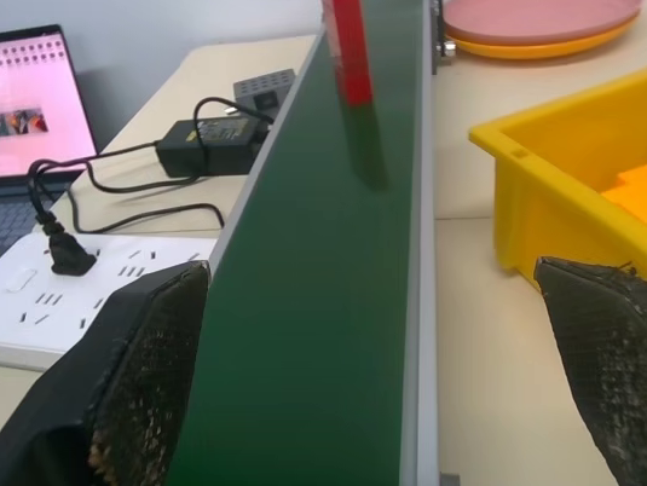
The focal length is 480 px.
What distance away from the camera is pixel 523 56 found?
1.480 ft

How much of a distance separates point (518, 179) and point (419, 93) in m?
0.10

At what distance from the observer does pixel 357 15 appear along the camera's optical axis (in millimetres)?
279

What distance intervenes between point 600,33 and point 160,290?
0.51 metres

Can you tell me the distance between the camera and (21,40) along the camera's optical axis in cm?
70.1

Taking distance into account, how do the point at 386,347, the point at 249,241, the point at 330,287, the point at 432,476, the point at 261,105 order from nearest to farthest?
the point at 432,476, the point at 386,347, the point at 330,287, the point at 249,241, the point at 261,105

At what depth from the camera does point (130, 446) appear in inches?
2.52

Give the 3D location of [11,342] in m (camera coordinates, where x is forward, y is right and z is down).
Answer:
(0.278, -0.178, 0.057)

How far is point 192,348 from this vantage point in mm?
88

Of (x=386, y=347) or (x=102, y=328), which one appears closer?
(x=102, y=328)

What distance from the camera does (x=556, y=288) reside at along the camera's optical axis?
3.59 inches

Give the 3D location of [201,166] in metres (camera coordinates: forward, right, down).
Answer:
(0.417, -0.105, -0.067)

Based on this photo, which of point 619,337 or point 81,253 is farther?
point 81,253

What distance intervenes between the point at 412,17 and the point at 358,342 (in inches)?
13.86

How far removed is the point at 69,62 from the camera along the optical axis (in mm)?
700

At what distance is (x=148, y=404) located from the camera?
0.07 m

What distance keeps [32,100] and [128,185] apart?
42.6 cm

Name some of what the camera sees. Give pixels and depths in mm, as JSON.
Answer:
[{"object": "white power strip", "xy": [59, 294], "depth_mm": 301}]
